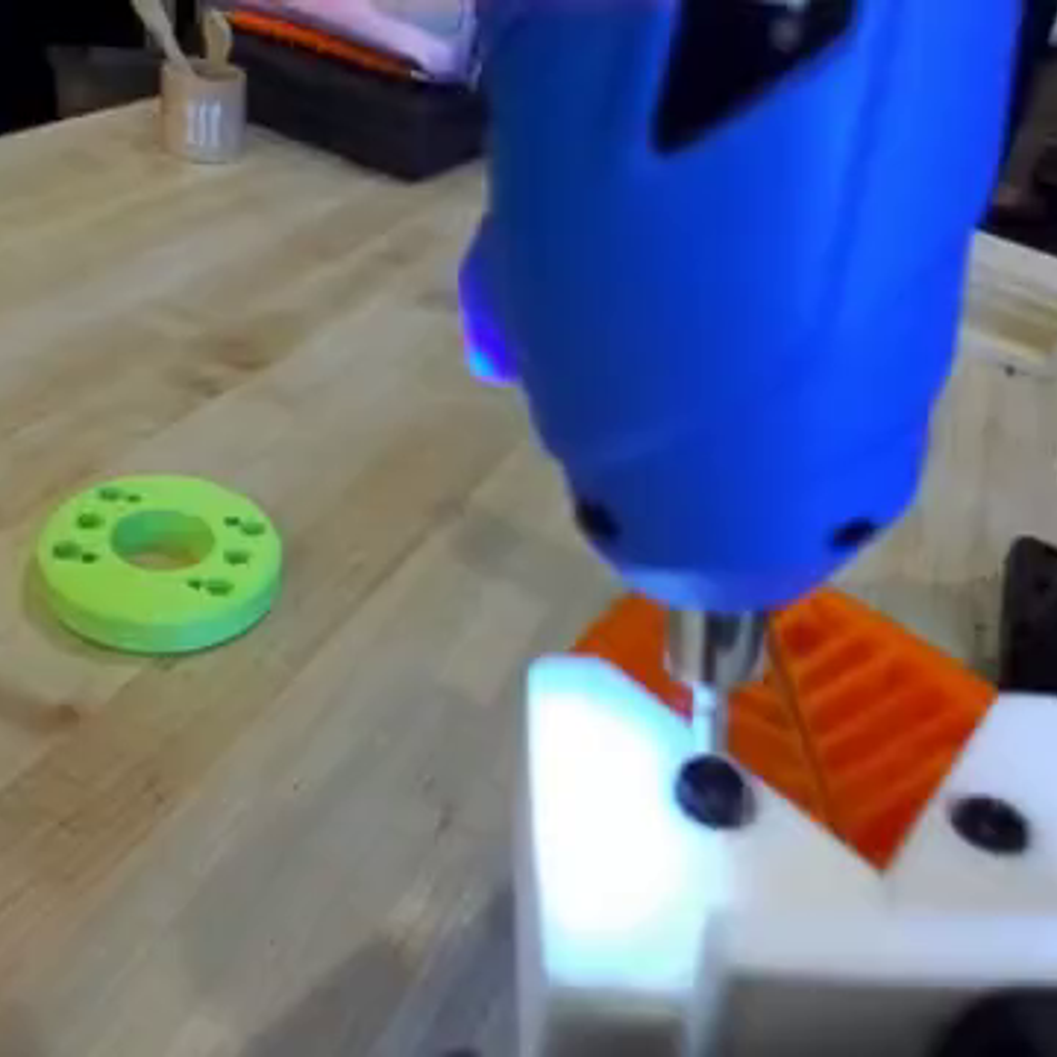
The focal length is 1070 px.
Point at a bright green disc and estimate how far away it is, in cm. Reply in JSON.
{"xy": [160, 544], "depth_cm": 43.1}
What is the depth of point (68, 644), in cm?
38.8
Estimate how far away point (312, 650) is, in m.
0.409
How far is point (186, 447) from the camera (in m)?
0.501
